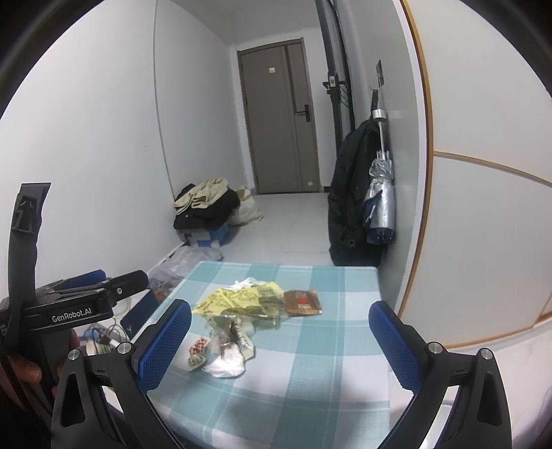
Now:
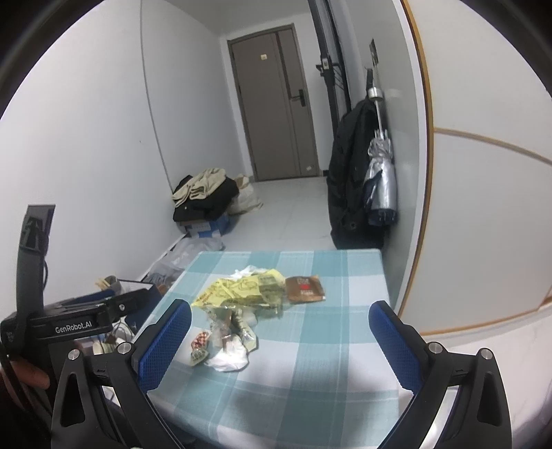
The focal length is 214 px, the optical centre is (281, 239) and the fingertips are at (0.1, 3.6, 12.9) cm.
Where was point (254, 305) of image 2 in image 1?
[253, 315]
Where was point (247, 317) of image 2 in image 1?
[245, 327]
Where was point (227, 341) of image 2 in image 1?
[225, 349]
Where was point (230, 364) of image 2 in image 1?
[228, 370]
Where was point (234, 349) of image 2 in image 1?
[232, 356]
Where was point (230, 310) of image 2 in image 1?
[230, 319]
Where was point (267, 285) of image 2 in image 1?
[266, 297]
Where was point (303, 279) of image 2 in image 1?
[301, 293]
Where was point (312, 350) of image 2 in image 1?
[308, 361]
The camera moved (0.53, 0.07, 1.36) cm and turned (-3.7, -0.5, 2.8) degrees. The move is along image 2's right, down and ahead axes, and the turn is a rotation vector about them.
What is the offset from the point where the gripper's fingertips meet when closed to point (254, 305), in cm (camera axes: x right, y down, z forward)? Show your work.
Match in image 1: (253, 315)
Lens distortion: small
Corrected for the turn = (253, 315) rotated by (3.7, 0.5, -2.8) degrees = (259, 301)
Parallax in x = 259 − 254 = 5 px, too small to triangulate
Depth by eye ≈ 29.6 cm
Right of the camera ≈ -3.9 cm
Down from the camera ≈ 9.5 cm
Offset = (right, down, depth) − fingertips = (-3.9, 9.5, 29.6) − (0.1, 3.6, 12.9) = (-4.0, 5.9, 16.7) cm
Between the fingers? no
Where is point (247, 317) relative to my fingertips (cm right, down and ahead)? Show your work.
Match in image 1: (245, 327)
Lens distortion: small
Corrected for the turn = (245, 327) rotated by (3.7, 0.5, -2.8) degrees = (252, 313)
Parallax in x = 252 − 247 = 5 px, too small to triangulate
Depth by eye ≈ 31.2 cm
Right of the camera ≈ -5.2 cm
Down from the camera ≈ 12.1 cm
Offset = (right, down, depth) − fingertips = (-5.2, 12.1, 31.2) − (0.1, 3.6, 12.9) = (-5.3, 8.5, 18.3) cm
Between the fingers? no
